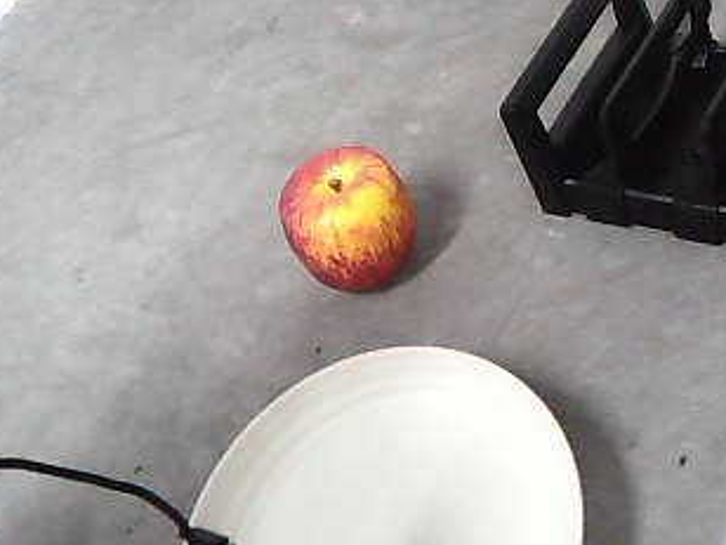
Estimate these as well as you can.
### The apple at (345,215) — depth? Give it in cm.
Its depth is about 56 cm.

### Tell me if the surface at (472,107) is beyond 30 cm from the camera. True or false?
True.

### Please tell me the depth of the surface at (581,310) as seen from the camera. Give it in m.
0.53 m or so.

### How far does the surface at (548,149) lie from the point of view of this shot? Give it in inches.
Roughly 21 in.

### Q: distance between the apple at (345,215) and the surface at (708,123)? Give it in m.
~0.18 m

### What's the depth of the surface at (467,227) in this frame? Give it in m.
Depth: 0.60 m.

